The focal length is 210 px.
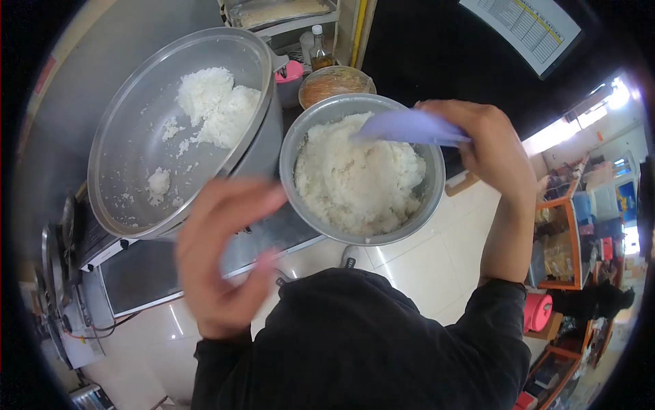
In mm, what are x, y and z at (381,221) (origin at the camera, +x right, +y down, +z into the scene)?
(109, 32, 470)

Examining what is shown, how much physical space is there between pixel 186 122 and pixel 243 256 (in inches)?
17.81

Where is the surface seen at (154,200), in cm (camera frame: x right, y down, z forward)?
(-47.0, -1.9, 40.0)

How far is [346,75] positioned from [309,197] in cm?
43.1

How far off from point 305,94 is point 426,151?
0.391 metres

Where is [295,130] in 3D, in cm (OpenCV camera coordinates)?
(-8.3, -16.7, 43.1)

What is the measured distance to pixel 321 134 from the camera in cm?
46.3

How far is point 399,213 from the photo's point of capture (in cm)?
48.7

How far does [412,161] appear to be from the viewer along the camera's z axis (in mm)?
454

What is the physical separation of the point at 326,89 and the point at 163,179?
526 millimetres

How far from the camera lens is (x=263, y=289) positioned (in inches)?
5.35

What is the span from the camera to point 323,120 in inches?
20.08

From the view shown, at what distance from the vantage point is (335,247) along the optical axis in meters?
1.657

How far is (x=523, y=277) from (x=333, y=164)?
407 millimetres

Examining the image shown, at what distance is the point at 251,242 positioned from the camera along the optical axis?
60.5cm

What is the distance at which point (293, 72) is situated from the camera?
22.11 inches

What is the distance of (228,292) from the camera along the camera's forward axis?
123 millimetres
